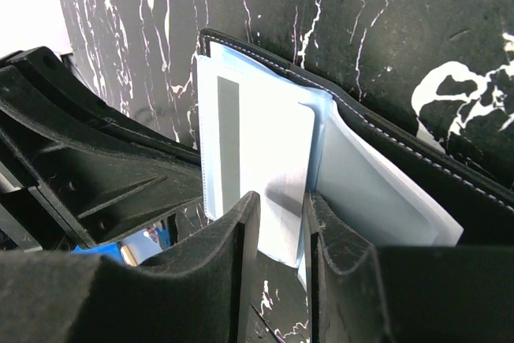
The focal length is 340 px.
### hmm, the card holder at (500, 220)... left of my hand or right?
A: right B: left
A: right

